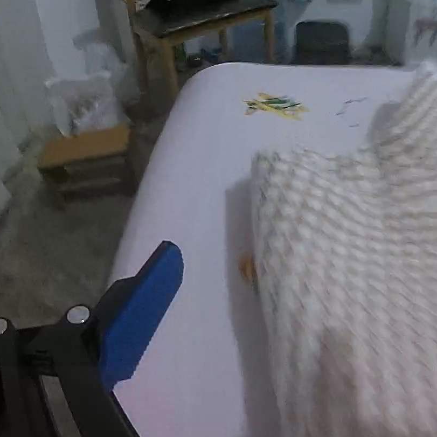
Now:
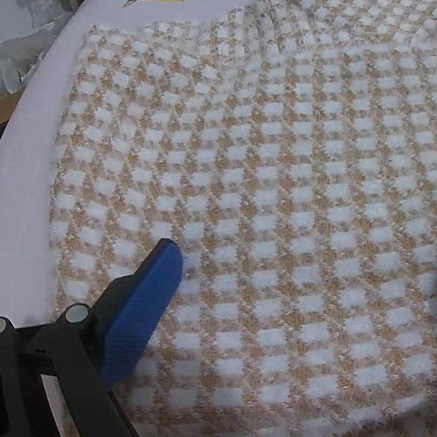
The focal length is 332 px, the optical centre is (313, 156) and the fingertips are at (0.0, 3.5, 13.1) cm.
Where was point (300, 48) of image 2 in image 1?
[418, 193]
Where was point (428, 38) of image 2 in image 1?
out of view
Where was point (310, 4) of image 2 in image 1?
[420, 154]
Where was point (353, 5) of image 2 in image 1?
out of view
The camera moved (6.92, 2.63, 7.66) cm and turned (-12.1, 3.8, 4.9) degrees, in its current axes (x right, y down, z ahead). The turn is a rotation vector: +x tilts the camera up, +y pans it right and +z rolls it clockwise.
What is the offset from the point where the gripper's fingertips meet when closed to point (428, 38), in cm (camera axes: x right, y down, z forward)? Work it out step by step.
Match in image 1: out of view, so can't triangulate
Depth by eye ~ 18.2 cm
Right of the camera ~ 6.9 cm
Down from the camera ~ -7.1 cm
Offset = (right, down, depth) - fingertips = (6.9, -7.1, 18.2) - (0.0, 3.5, 13.1) = (6.9, -10.6, 5.1) cm
Between the fingers? no
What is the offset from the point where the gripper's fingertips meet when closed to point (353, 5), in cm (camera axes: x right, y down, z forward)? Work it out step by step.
Match in image 1: out of view, so can't triangulate
Depth by eye ~ 18.4 cm
Right of the camera ~ 2.4 cm
Down from the camera ~ -9.1 cm
Offset = (right, down, depth) - fingertips = (2.4, -9.1, 18.4) - (0.0, 3.5, 13.1) = (2.4, -12.6, 5.3) cm
Between the fingers? no
